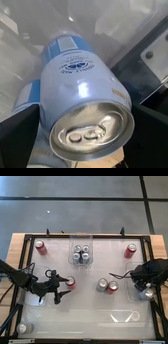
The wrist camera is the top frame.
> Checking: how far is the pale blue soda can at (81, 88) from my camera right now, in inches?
Around 3 in
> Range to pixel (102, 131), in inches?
Around 4 in
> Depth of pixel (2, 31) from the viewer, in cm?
Around 17 cm
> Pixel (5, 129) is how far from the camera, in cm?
Around 7 cm
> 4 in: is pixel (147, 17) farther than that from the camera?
Yes
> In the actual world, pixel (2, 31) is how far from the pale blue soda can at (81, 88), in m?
Around 0.15 m
